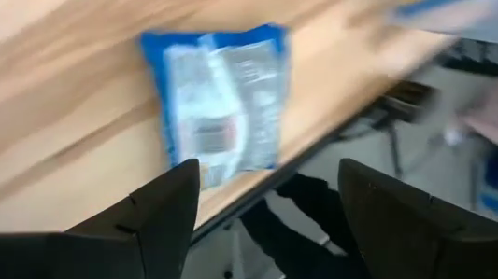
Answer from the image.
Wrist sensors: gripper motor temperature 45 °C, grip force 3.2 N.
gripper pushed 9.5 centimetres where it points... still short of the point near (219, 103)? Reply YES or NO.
YES.
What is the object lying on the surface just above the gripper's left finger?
It looks like a small plastic packet or pouch, though the picture is too blurry to tell what is in it.
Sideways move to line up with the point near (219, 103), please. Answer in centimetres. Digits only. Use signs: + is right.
-2.9
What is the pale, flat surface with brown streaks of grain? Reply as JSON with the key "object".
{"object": "wooden tabletop"}
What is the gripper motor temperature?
The gripper motor temperature is 45 °C.
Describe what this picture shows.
A blurry view looks down past two dark gripper fingers at a light wooden tabletop with a blue and silvery packet on it. Beyond the table's edge there is a pale floor with dark, unclear shapes. Part of something blue and whitish shows at the top right.
